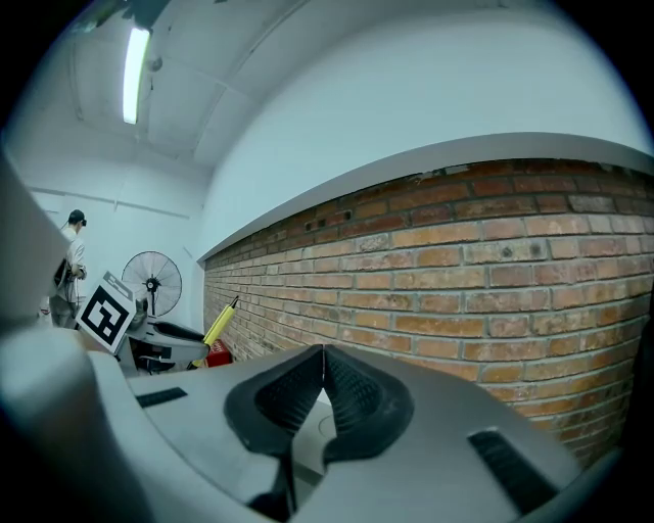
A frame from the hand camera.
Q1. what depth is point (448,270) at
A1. 32.3 centimeters

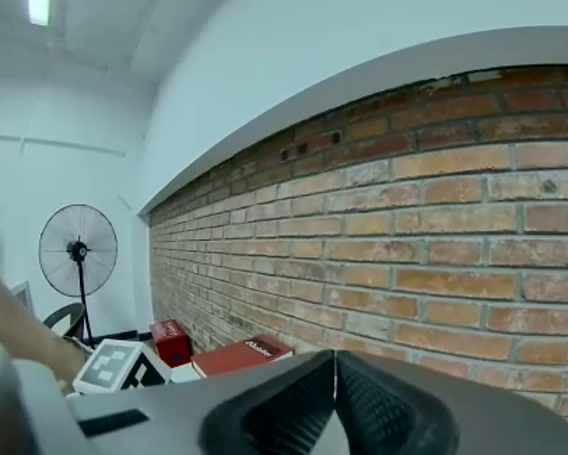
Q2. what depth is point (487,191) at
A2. 25.5 centimeters

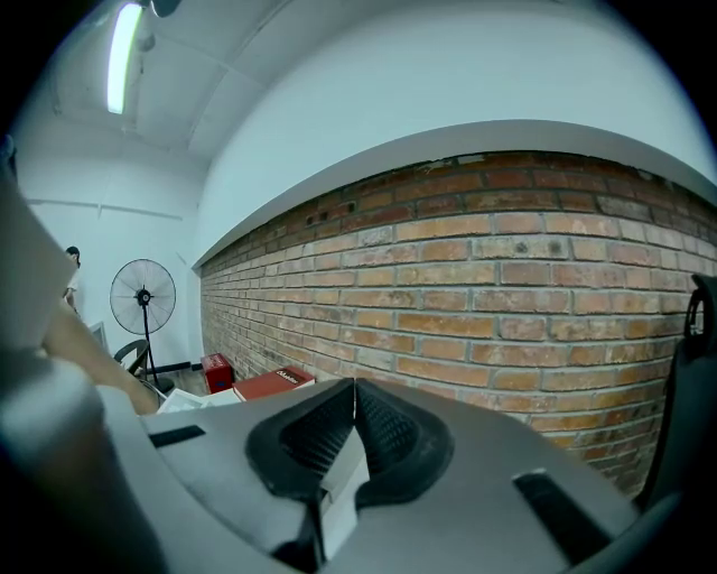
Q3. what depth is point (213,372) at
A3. 92.2 centimeters

